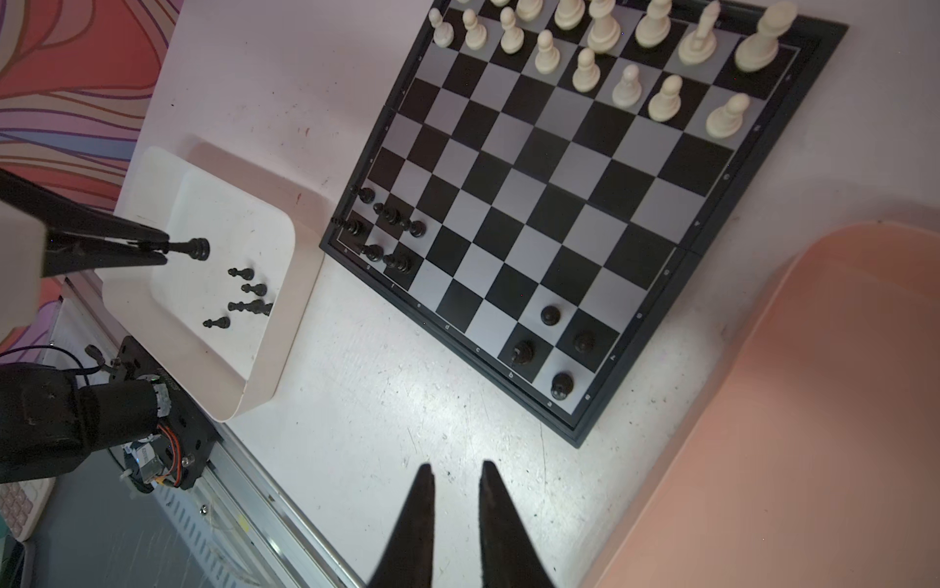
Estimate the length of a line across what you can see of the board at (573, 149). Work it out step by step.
Actual span ≈ 24.7 cm
Edges: (413, 47), (713, 238)
Span in pixels = √((713 - 413)² + (238 - 47)²) = 356 px
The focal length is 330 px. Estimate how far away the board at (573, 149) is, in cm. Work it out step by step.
Distance = focal length × actual span / span in pixels = 330 × 24.7 / 356 = 22.9 cm
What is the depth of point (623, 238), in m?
0.197
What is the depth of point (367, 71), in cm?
31.0
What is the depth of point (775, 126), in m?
0.173
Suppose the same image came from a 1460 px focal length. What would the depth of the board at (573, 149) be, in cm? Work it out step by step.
Distance = focal length × actual span / span in pixels = 1460 × 24.7 / 356 = 101.3 cm
